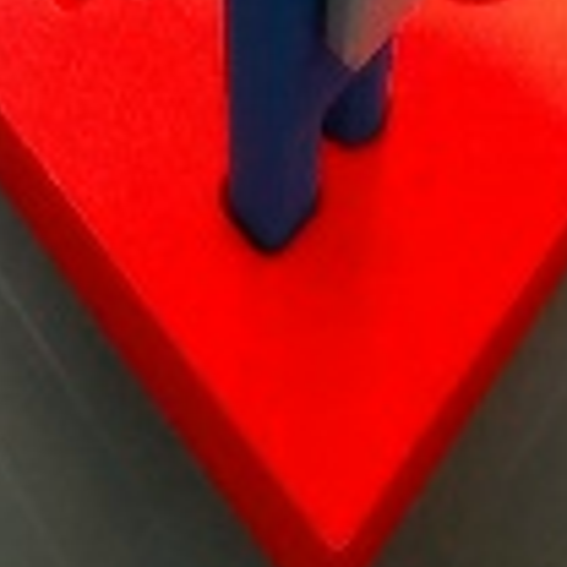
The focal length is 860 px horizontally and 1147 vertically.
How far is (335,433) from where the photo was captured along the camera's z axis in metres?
0.162

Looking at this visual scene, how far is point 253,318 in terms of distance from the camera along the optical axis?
169 mm

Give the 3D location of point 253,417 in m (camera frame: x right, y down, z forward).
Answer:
(-0.006, 0.018, 0.163)

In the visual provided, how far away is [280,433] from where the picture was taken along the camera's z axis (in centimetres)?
16.2

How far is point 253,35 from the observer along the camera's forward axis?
131 mm

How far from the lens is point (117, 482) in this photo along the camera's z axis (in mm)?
207

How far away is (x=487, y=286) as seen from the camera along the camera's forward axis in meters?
0.173

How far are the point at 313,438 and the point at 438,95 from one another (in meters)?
0.066

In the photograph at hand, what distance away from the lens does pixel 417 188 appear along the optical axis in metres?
0.180

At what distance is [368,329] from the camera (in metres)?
0.169

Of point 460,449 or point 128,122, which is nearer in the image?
point 128,122

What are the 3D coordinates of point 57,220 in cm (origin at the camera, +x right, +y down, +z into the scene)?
(-5.2, -1.1, 19.6)

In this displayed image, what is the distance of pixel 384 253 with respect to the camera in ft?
0.573

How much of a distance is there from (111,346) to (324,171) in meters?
0.071

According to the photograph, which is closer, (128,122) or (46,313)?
(128,122)

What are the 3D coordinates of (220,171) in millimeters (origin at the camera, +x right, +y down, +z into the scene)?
(-13, -18, 180)

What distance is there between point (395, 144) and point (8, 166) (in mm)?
96

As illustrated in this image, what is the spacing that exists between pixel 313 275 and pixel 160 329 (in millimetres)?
31

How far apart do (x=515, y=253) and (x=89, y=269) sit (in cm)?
9.2

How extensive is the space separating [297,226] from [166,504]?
0.065 meters
